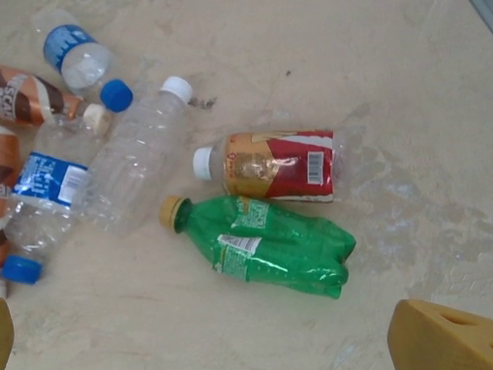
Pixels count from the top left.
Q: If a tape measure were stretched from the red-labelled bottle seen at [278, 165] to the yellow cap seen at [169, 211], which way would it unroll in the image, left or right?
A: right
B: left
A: B
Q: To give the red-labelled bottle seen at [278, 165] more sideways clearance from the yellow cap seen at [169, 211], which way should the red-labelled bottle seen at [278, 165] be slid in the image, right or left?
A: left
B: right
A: B
